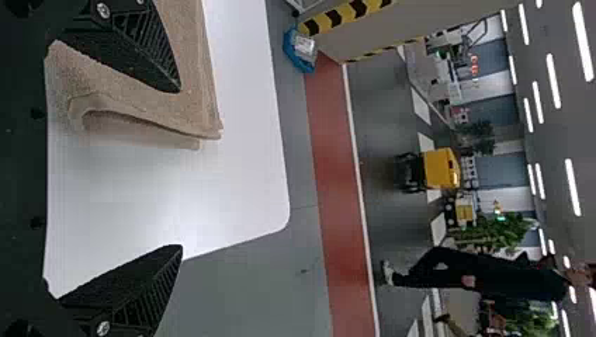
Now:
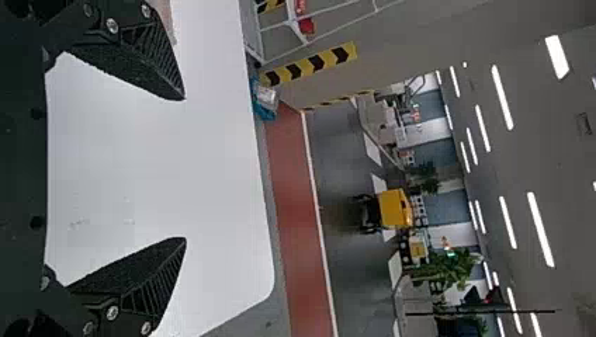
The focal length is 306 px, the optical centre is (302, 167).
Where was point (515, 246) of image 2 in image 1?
[578, 213]
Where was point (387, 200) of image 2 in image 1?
[432, 158]
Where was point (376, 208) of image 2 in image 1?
[420, 167]
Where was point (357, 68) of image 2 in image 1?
[404, 11]
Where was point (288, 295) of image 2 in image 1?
[325, 247]
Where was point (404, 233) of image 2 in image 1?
[450, 195]
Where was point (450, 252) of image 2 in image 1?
[500, 216]
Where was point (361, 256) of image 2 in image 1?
[402, 215]
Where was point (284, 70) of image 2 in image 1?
[324, 18]
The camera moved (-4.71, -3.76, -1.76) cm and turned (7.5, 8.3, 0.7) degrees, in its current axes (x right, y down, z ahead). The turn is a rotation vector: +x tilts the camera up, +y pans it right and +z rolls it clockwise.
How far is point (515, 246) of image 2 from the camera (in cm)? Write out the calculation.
In image 1: (578, 213)
Lens distortion: small
Without the rotation = (578, 213) rotated by (-7.5, -8.3, -0.7) degrees = (513, 245)
Shift in x = 513 - 515 = -2 px, too small to triangulate
Depth ~ 724.0 cm
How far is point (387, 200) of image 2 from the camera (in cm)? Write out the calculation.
In image 1: (432, 158)
Lens distortion: small
Without the rotation = (432, 158) rotated by (-7.5, -8.3, -0.7) degrees = (383, 196)
Shift in x = 383 - 387 = -4 px, too small to triangulate
Depth ~ 463.3 cm
